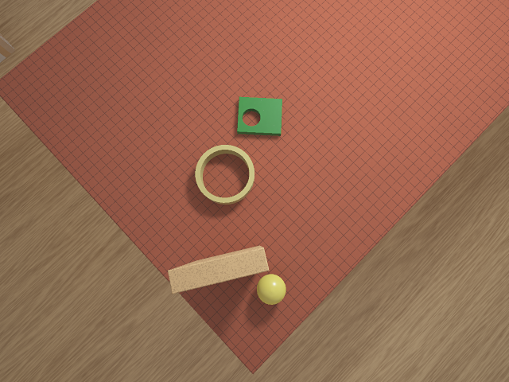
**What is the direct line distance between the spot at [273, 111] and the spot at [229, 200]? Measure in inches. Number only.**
6.5

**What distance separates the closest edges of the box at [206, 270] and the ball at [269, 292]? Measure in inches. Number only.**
0.8

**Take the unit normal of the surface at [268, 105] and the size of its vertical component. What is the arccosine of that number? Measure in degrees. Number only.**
0

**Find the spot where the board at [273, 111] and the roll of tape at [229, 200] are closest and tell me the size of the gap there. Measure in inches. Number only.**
1.1

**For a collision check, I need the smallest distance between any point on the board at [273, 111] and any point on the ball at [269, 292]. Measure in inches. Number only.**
8.7

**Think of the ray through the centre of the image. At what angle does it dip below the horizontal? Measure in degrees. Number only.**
81

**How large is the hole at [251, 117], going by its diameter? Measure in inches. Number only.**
1.2

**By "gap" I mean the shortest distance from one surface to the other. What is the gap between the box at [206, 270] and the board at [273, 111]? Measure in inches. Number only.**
7.1

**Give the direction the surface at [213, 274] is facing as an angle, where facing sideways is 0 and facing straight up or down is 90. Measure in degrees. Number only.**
90

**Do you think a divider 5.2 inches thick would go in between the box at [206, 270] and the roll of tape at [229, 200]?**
no

